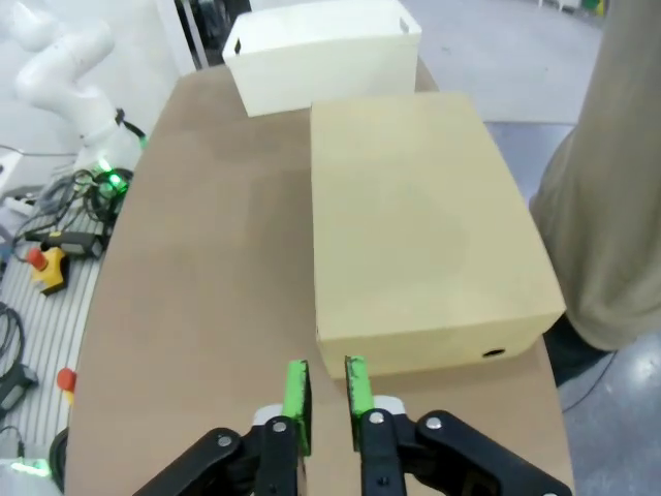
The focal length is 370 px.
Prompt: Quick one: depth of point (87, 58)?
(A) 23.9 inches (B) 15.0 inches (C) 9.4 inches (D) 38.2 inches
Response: A

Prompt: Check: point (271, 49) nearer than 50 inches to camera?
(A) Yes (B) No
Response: A

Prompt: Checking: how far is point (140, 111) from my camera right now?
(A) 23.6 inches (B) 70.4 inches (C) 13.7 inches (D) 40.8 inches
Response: B

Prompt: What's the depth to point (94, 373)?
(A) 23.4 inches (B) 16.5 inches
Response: B

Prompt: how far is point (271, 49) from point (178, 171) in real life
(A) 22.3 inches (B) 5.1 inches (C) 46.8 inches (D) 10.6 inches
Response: D

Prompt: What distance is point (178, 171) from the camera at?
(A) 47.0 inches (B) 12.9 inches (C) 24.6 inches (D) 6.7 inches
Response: C

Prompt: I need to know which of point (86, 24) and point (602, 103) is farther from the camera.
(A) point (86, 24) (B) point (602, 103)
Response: A

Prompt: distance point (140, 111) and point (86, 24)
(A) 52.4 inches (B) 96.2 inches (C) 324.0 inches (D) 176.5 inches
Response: A

